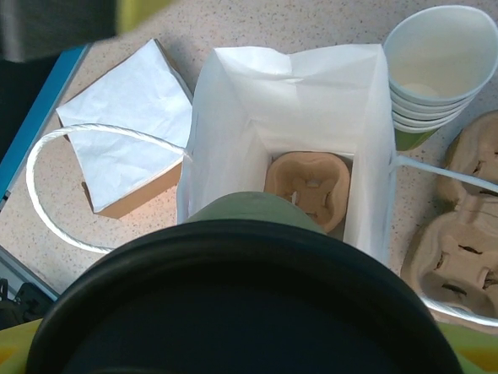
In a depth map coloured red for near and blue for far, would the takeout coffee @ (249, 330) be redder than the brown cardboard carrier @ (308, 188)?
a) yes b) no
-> a)
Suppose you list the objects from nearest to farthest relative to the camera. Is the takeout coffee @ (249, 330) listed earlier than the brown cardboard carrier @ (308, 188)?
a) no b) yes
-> b)
